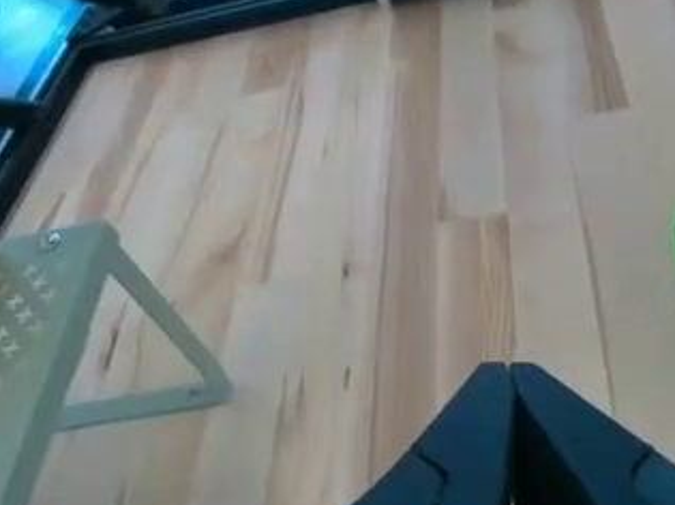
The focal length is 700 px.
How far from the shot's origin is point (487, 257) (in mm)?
405

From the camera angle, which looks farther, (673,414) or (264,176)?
(264,176)

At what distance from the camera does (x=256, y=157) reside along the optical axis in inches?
21.65

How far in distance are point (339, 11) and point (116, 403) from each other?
16.16 inches

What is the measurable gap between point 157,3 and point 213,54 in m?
0.454

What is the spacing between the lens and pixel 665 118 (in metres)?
0.430

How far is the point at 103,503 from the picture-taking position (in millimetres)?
387

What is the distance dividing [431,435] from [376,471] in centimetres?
27.7

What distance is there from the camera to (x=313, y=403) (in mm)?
382

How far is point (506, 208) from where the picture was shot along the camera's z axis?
0.426 meters

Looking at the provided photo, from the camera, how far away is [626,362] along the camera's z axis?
1.079 ft

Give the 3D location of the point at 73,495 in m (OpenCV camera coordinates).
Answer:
(-0.141, 0.133, 0.398)

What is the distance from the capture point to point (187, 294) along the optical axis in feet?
1.554

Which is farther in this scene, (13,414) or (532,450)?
(13,414)

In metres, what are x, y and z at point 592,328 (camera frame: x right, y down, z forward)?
(0.134, 0.040, 0.349)

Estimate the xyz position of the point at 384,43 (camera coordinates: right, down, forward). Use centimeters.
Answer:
(4.3, -17.8, 59.9)

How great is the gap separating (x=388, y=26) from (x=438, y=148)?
0.181 m

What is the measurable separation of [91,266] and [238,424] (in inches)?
5.25

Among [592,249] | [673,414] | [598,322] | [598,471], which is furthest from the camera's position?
[592,249]

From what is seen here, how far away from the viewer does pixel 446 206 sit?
1.462 feet

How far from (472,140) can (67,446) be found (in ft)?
1.042

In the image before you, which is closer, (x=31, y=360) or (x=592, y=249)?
(x=31, y=360)

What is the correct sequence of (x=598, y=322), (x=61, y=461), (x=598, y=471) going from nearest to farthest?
(x=598, y=471), (x=598, y=322), (x=61, y=461)
